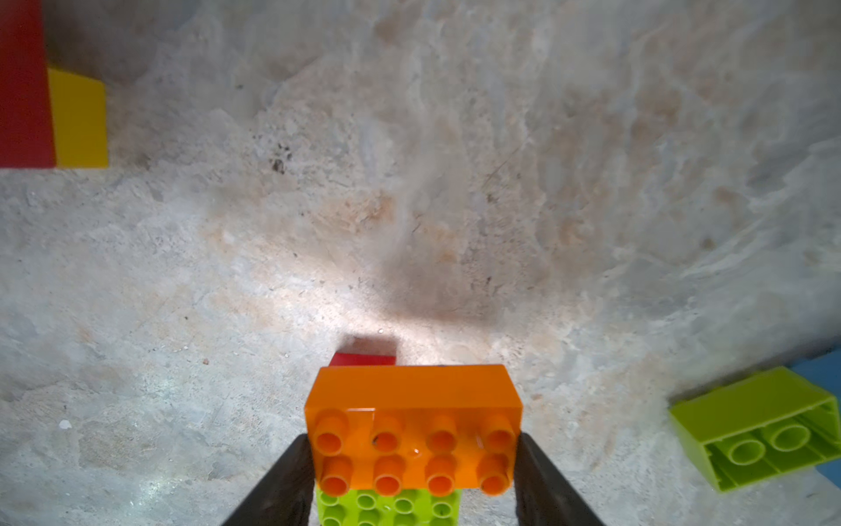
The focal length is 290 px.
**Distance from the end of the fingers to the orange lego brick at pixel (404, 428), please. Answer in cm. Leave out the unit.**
1.4

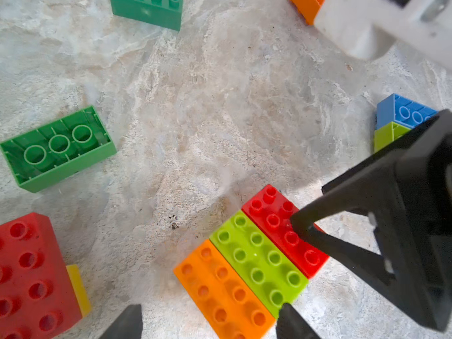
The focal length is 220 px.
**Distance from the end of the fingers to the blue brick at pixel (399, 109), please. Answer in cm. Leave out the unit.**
25.6

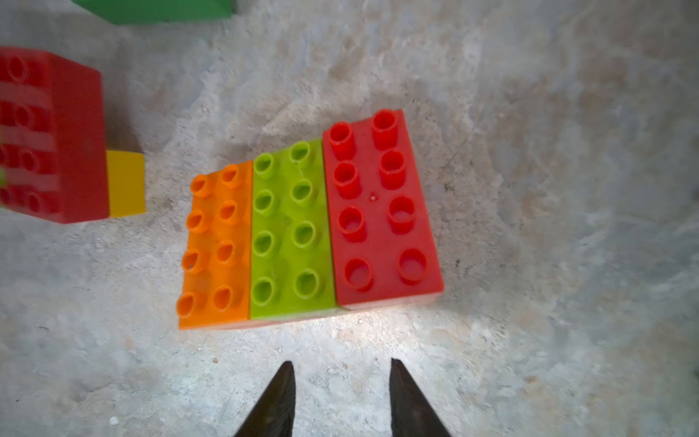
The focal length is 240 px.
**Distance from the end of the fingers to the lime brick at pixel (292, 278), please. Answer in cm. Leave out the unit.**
4.1

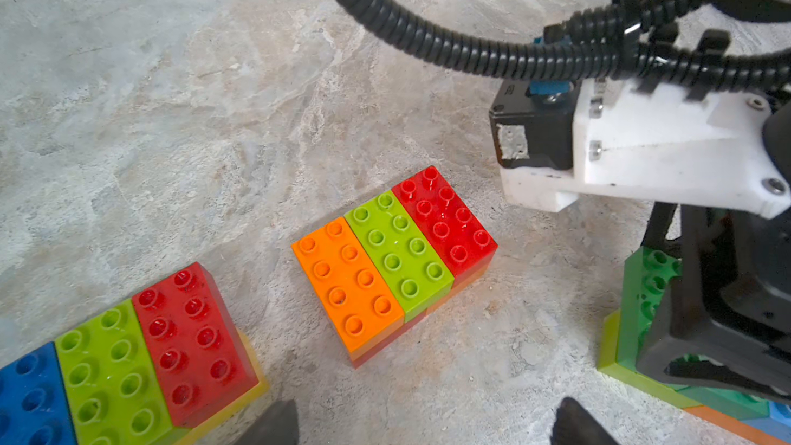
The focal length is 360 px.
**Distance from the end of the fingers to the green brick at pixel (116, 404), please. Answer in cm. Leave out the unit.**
14.3

